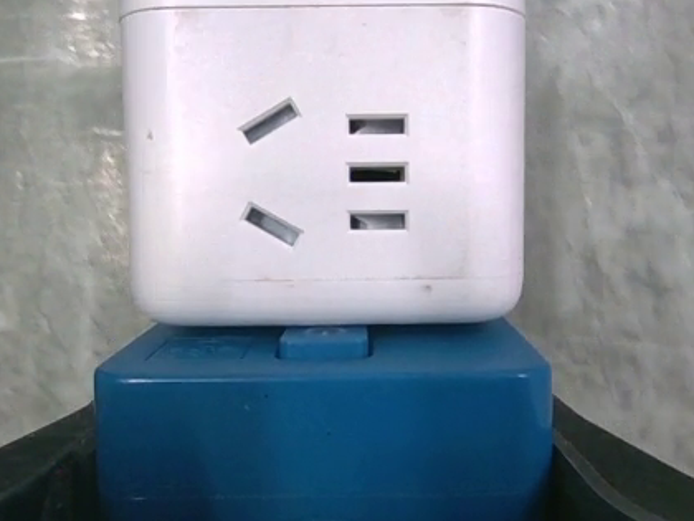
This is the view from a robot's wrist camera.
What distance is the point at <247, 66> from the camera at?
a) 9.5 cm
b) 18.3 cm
a
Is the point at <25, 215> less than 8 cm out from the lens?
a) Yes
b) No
b
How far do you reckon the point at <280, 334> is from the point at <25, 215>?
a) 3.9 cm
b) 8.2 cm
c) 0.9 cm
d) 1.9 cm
b
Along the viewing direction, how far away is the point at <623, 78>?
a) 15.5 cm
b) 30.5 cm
a
